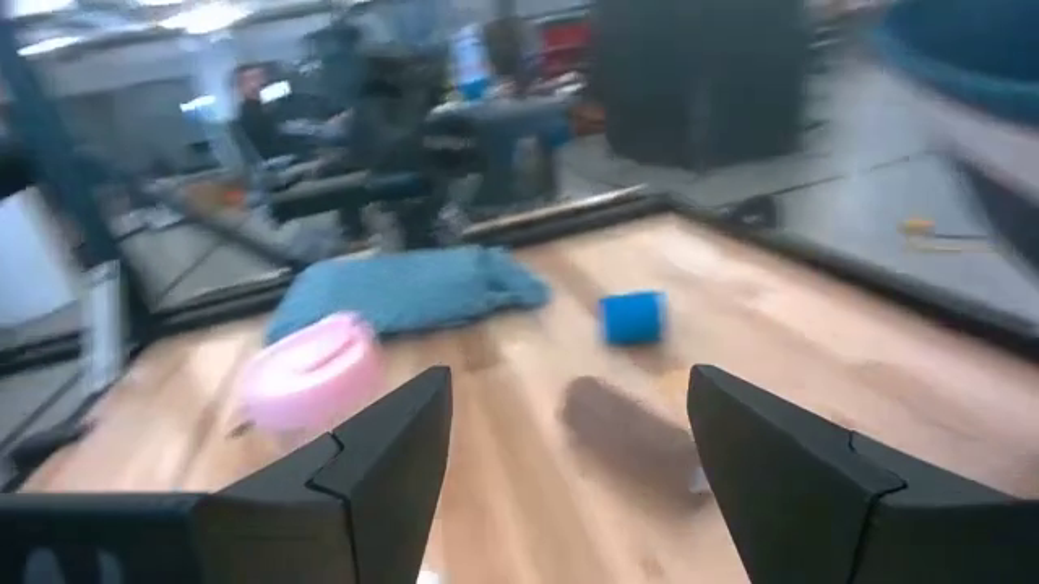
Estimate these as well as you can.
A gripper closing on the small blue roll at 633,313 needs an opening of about 5.3 centimeters.
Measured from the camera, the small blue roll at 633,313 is 45.1 centimeters away.
